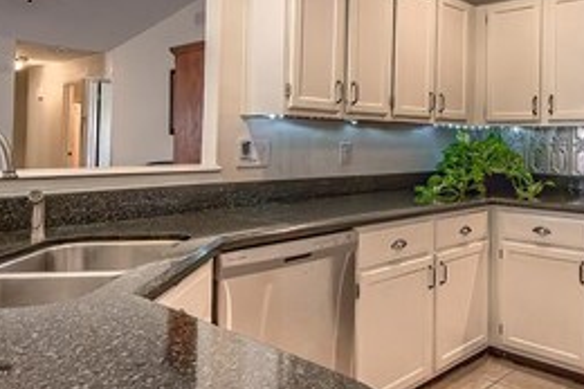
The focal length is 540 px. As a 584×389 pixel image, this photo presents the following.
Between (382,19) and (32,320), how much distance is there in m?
2.19

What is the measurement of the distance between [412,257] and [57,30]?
535 cm

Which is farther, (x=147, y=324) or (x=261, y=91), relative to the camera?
(x=261, y=91)

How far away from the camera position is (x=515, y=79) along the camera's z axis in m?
3.06

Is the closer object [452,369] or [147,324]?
[147,324]

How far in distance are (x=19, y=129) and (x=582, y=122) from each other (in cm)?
820

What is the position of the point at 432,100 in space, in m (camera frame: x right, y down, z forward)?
(0.85, -0.56, 3.06)

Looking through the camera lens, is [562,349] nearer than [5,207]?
No

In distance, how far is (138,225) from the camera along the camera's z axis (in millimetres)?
2285

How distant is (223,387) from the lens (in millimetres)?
791

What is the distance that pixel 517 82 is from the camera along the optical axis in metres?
3.05

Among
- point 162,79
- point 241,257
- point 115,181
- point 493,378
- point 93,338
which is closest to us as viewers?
point 93,338

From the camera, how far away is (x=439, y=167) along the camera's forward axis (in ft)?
12.0

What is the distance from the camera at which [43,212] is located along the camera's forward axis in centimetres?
208

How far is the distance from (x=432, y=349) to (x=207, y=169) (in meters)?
1.39

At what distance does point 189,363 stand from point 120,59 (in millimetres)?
6721

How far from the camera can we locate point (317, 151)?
10.0 ft

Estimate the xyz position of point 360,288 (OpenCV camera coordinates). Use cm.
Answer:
(32, 39, 237)

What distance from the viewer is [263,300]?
207 cm

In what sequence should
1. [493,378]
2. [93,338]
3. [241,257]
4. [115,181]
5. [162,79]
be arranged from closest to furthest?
1. [93,338]
2. [241,257]
3. [115,181]
4. [493,378]
5. [162,79]

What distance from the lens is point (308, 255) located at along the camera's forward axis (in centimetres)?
217

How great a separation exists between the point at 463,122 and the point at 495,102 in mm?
240

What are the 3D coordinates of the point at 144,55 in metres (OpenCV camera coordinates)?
(-1.63, -1.68, 6.69)
